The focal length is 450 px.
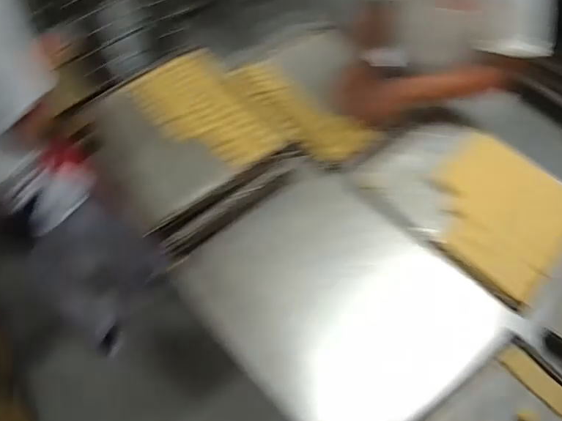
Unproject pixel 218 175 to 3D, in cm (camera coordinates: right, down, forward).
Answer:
(-11.7, -6.3, 83.6)

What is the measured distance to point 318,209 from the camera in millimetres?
866

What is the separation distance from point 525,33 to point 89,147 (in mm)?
1054

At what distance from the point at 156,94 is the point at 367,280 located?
62.2cm

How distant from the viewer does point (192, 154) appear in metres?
0.86

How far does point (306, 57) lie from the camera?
1159 millimetres

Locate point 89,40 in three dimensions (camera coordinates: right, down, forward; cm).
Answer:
(-91.8, -74.2, 185.0)

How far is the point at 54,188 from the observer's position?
3.277 feet

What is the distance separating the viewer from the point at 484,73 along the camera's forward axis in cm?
94.6

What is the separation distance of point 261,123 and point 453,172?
41.2cm

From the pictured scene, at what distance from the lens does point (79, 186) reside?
105.4cm

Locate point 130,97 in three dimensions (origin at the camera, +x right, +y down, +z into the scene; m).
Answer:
(-0.367, -0.256, 1.016)

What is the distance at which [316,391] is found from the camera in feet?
2.24

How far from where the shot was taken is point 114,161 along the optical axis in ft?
3.24

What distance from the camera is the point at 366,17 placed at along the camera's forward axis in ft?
3.83

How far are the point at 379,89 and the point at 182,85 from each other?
0.45 m
